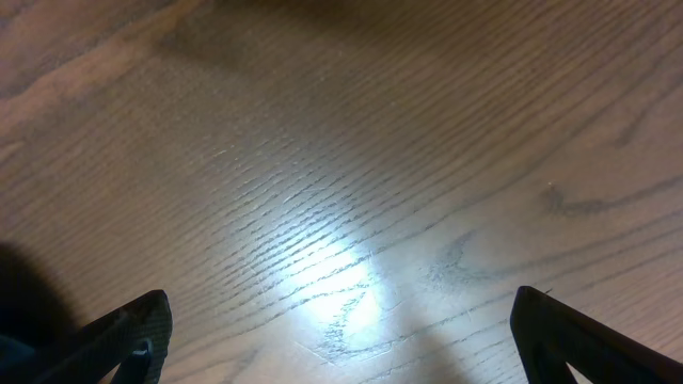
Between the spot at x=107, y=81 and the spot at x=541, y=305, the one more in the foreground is the spot at x=541, y=305.
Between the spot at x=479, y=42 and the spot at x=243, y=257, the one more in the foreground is the spot at x=479, y=42.
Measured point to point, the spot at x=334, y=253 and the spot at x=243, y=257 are 5.5 centimetres apart.
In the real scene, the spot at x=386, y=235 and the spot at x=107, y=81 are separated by 17.4 centimetres, point to point.
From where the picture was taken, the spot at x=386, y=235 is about 21.0 centimetres away.
